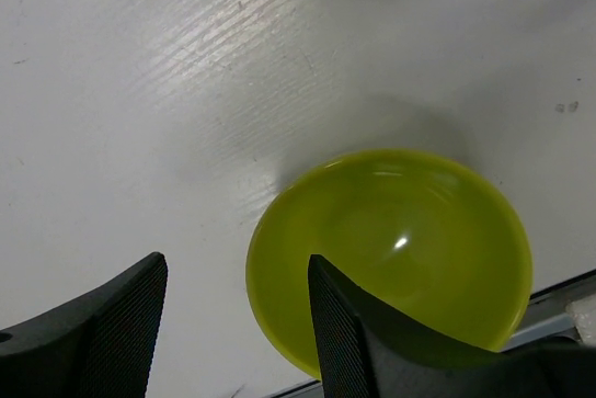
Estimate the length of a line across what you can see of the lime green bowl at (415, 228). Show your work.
Physical size ≈ 10.8 cm
Edge pixels: (246, 279), (525, 236)
Apparent size = √((525 − 246)² + (279 − 236)²) = 282 px
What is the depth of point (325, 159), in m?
0.217
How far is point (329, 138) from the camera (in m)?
0.213
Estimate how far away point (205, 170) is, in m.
0.230
